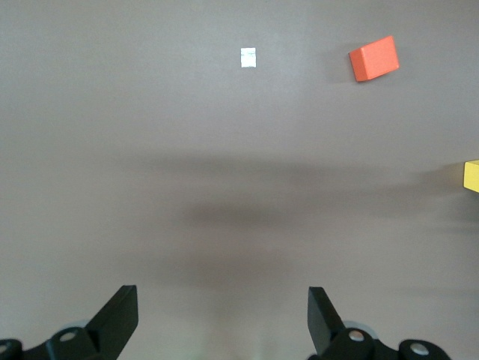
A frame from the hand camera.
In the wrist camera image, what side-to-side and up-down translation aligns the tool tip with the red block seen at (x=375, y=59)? Roughly 0.213 m to the right and 0.225 m up.
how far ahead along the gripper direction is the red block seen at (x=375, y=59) It's 0.296 m.
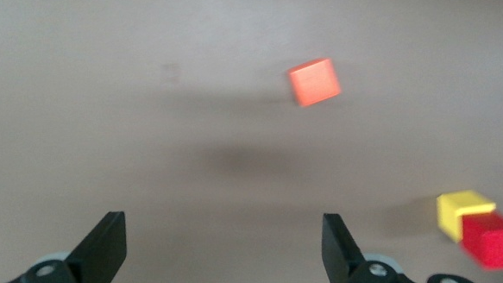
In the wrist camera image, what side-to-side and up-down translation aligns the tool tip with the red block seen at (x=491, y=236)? Roughly 0.305 m to the right and 0.129 m down.
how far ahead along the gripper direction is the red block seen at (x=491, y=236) It's 0.224 m.
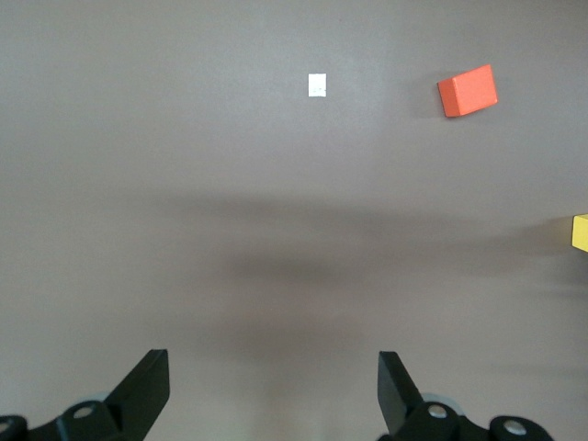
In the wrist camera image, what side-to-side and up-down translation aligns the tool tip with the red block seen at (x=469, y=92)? Roughly 0.229 m to the right and 0.205 m up.
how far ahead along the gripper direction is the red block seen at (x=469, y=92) It's 0.306 m.
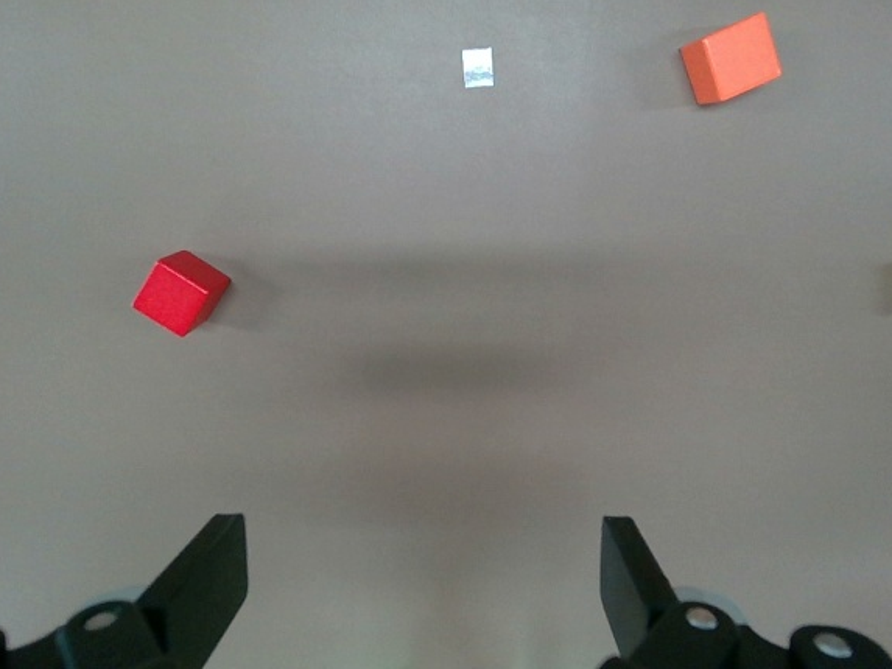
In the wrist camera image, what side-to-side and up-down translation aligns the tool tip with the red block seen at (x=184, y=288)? Roughly 0.218 m to the left and 0.045 m up.
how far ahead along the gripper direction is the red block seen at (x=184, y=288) It's 0.331 m.
